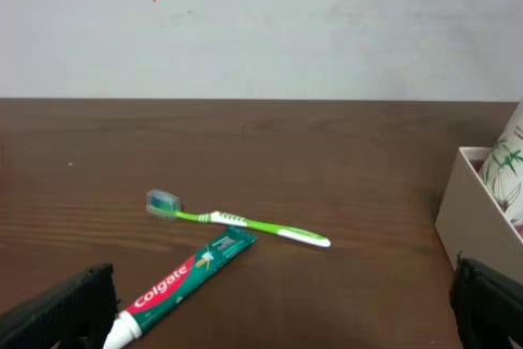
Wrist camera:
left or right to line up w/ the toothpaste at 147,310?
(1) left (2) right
(1)
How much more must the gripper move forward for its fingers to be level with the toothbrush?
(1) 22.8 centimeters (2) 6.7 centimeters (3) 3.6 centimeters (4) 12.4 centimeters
(1)
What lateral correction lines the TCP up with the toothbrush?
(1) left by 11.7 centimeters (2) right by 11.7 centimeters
(1)
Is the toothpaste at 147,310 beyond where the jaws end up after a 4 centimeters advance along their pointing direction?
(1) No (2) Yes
(2)
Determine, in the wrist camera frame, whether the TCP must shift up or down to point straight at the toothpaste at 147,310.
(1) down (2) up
(1)
